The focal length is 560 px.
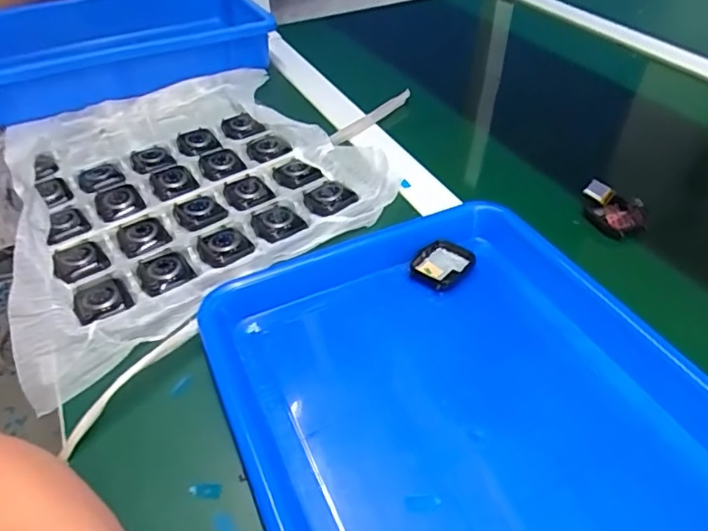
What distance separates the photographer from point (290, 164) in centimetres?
51.8

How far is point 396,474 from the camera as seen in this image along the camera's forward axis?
30.5 cm

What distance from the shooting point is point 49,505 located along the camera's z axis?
0.803ft

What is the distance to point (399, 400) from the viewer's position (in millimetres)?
339

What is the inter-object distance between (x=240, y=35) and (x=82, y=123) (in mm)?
209

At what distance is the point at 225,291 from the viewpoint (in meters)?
0.385

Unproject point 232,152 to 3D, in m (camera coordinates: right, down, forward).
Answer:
(-0.119, -0.111, 0.545)

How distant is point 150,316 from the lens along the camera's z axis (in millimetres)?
392

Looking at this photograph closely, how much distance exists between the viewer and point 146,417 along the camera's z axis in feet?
1.151

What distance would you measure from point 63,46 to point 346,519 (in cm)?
77.8

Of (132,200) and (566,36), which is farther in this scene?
(566,36)

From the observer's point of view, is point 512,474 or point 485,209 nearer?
point 512,474

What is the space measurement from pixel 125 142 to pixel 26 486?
40.1cm

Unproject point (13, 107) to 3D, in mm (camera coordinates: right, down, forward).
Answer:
(-363, -169, 588)

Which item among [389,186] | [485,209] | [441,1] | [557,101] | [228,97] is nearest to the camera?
[485,209]

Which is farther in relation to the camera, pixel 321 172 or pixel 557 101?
pixel 557 101

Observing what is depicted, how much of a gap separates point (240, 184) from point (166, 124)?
0.180 meters

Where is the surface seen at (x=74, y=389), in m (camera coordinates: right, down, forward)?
(-0.180, 0.080, 0.355)

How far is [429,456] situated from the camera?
31.2 centimetres

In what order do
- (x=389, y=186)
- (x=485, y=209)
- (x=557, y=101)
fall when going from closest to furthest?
(x=485, y=209) < (x=389, y=186) < (x=557, y=101)

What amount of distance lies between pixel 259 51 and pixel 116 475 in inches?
21.77

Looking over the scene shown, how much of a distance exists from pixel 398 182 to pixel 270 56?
351 millimetres

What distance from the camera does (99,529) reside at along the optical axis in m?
0.236
